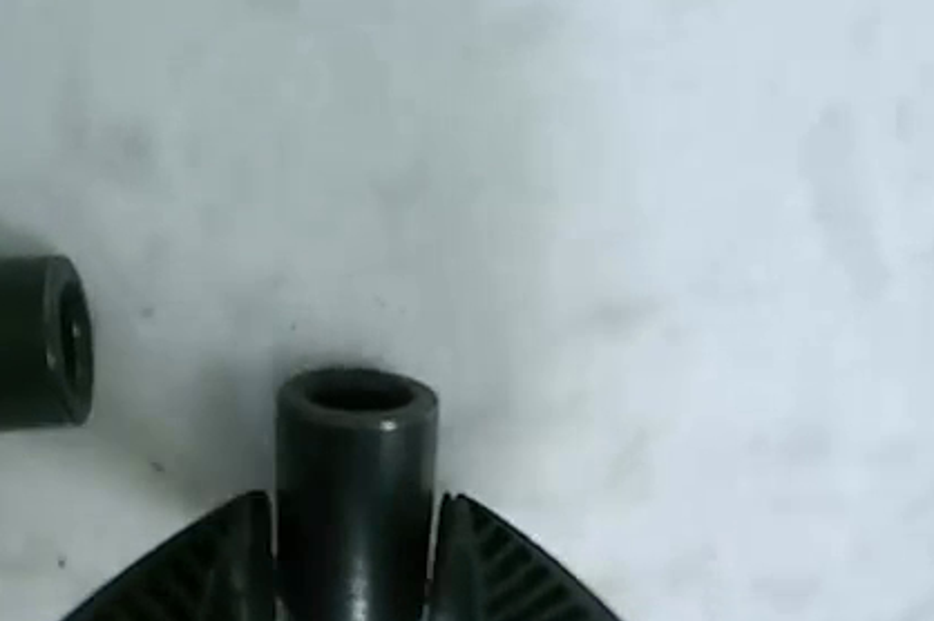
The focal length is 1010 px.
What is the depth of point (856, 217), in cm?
13.0
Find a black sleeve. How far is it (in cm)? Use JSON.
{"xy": [358, 441], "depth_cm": 11.6}
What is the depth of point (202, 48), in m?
0.117
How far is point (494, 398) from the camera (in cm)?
13.3
